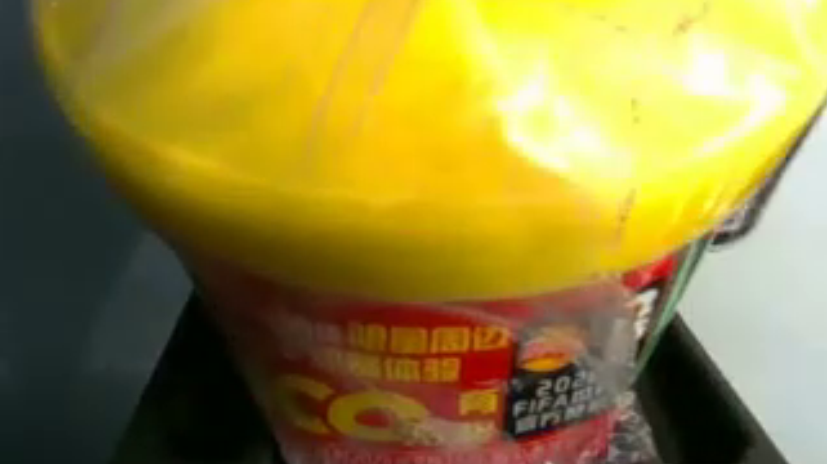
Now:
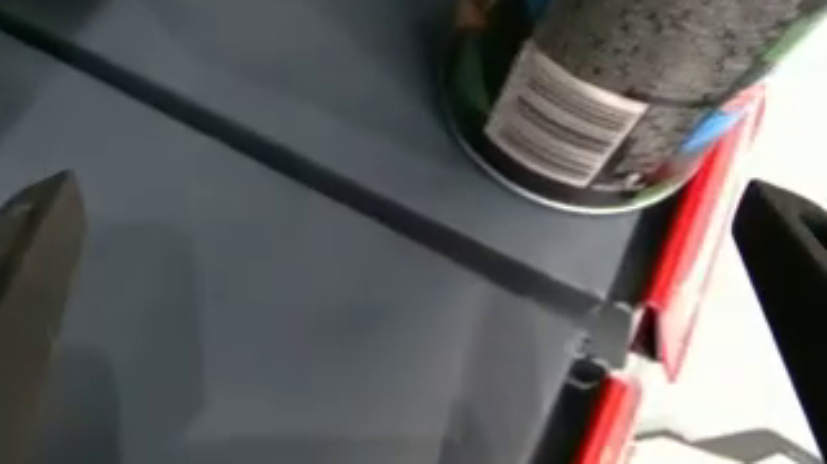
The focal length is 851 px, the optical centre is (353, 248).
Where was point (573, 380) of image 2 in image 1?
out of view
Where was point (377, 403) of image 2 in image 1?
out of view
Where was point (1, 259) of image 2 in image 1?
on the gripper
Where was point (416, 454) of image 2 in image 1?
out of view
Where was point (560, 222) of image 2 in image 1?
out of view
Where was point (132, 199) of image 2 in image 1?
out of view
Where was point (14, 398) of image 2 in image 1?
on the gripper
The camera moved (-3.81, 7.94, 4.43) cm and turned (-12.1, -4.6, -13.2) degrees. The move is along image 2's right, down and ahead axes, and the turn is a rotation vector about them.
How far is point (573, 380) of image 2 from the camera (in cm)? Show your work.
Same point in image 1: out of view, so can't triangulate
Depth by eye: about 18.0 cm
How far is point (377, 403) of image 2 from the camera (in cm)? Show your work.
Same point in image 1: out of view, so can't triangulate
Depth by eye: about 17.5 cm
